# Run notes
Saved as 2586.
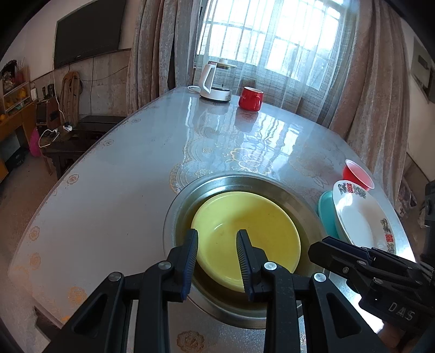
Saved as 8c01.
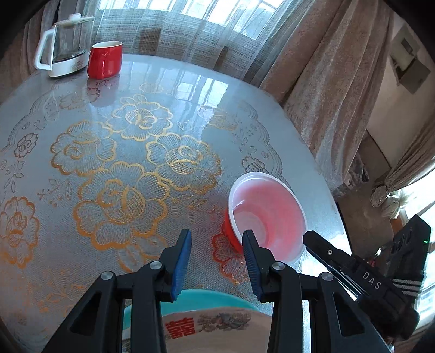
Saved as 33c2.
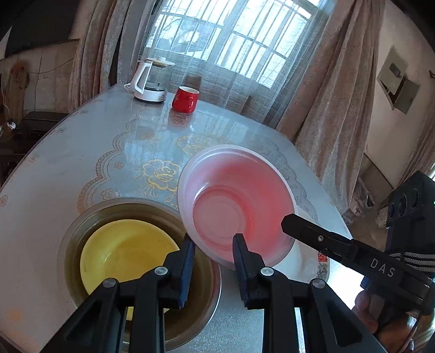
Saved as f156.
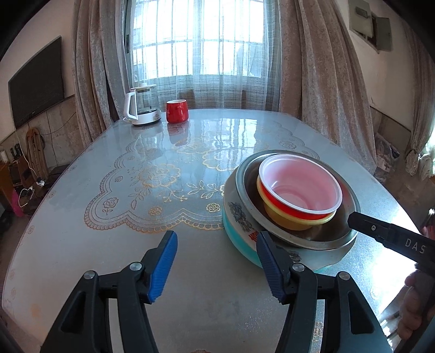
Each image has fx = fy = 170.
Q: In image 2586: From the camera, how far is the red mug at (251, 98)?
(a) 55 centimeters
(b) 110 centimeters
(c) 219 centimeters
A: (a) 55 centimeters
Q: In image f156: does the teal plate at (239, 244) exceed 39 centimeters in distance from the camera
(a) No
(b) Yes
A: (a) No
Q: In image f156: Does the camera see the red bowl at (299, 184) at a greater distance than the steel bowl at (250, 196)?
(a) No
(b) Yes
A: (b) Yes
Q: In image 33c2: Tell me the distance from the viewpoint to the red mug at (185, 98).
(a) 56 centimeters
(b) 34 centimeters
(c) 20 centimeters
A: (a) 56 centimeters
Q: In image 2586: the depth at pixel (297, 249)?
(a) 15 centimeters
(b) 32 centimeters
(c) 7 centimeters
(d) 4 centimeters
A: (a) 15 centimeters
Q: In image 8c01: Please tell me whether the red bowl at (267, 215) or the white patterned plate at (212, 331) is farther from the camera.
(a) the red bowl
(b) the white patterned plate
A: (a) the red bowl
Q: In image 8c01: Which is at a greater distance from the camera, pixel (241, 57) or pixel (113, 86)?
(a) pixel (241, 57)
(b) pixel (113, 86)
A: (a) pixel (241, 57)
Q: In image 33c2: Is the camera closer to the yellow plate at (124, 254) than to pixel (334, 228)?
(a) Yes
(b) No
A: (a) Yes
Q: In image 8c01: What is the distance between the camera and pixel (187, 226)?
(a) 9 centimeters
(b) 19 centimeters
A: (b) 19 centimeters
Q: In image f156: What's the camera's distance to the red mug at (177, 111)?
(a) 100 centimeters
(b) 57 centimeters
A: (b) 57 centimeters
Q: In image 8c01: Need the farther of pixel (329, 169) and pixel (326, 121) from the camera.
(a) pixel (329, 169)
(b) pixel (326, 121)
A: (a) pixel (329, 169)
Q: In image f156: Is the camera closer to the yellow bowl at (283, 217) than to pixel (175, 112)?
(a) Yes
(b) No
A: (a) Yes
